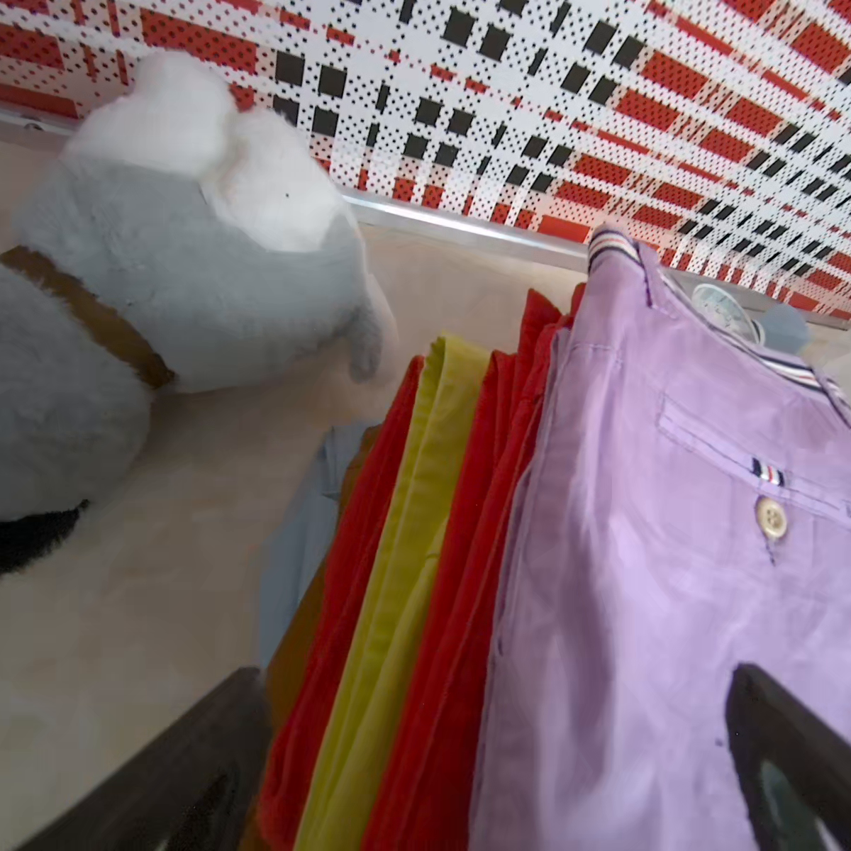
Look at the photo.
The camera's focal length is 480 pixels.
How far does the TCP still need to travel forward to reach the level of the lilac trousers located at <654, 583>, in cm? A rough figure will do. 5 cm
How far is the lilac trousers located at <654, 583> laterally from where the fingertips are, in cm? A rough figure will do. right 5 cm
